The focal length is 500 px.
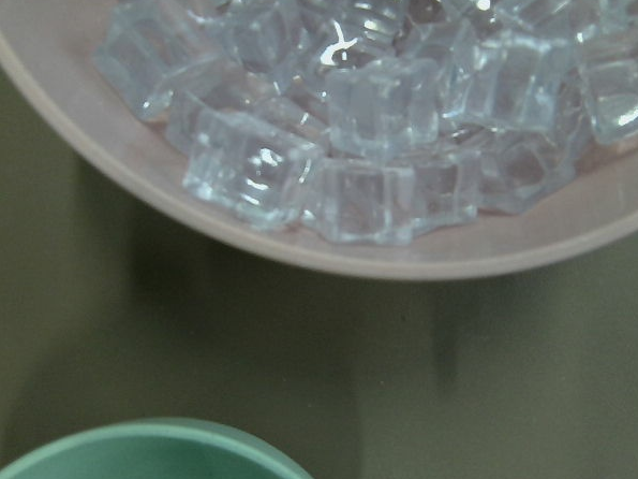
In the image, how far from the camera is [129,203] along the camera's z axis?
19.4cm

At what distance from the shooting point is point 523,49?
13.4cm

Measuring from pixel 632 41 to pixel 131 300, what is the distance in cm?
18.4

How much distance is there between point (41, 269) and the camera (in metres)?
0.193

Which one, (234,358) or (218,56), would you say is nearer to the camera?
(218,56)

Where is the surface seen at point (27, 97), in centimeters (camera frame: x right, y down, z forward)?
(-5.6, -2.8, 9.7)

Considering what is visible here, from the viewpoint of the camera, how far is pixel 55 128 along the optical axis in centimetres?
9.7

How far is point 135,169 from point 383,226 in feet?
0.196

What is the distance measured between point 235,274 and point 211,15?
0.307ft

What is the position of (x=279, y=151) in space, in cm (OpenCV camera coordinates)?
(-1.0, -2.1, 12.2)

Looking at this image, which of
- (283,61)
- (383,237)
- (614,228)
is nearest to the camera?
(614,228)

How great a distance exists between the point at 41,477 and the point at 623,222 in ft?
0.565

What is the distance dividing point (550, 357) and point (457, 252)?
0.117 m

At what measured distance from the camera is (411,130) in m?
0.135

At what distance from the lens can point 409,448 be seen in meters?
0.194

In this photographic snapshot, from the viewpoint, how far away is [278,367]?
0.637ft

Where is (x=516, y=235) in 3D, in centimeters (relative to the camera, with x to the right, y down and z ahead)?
(4.6, -0.1, 11.4)

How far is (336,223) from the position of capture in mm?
122

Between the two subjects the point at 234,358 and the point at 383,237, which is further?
the point at 234,358

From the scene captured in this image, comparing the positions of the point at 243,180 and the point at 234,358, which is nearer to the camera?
the point at 243,180

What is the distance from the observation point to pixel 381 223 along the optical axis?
12.6 centimetres

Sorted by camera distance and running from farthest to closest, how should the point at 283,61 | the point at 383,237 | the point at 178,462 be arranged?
the point at 178,462
the point at 283,61
the point at 383,237

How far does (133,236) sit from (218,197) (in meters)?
0.095
